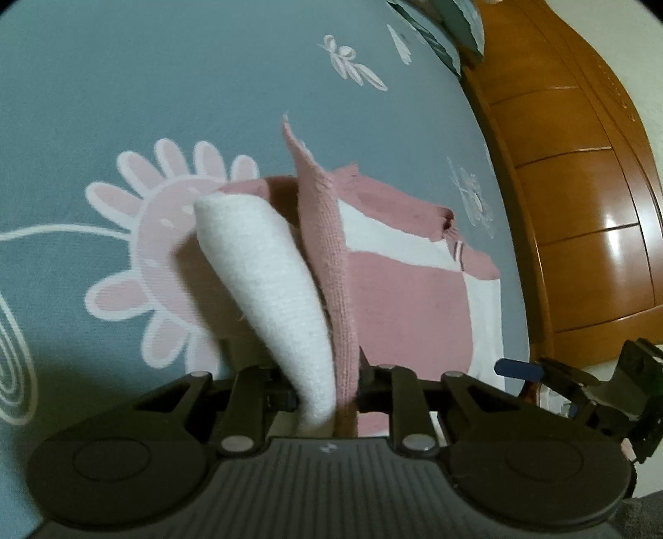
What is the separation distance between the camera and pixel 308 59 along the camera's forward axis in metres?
0.24

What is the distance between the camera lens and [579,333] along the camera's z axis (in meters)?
0.65

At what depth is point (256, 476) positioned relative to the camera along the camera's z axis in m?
0.05

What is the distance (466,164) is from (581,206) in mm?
458

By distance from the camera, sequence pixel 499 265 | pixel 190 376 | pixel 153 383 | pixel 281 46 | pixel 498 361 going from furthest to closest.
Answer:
pixel 499 265 → pixel 498 361 → pixel 281 46 → pixel 153 383 → pixel 190 376

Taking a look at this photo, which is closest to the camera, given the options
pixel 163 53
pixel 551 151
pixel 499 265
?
pixel 163 53

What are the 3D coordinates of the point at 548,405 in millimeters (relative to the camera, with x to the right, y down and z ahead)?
(645, 367, 679)

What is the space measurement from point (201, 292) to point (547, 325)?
0.90 m

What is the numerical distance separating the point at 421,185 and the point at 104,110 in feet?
1.10

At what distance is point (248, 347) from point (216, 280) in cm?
3.7

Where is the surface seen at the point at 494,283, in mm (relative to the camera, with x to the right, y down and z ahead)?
(253, 6, 423)

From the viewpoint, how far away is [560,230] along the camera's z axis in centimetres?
70.4

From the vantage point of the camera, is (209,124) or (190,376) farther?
(209,124)

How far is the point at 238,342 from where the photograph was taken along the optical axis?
14.6 centimetres

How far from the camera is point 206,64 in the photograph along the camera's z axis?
15.8 cm

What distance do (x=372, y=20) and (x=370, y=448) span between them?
0.62m

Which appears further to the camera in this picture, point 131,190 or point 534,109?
point 534,109

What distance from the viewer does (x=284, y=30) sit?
0.23 m

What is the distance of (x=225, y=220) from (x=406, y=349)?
0.17 m

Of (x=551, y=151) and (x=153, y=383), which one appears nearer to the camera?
(x=153, y=383)

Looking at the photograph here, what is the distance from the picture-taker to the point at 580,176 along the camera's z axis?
0.66 meters

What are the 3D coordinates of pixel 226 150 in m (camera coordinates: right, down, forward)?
(-0.059, -0.075, 0.163)

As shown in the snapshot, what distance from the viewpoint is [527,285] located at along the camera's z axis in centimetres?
76.0
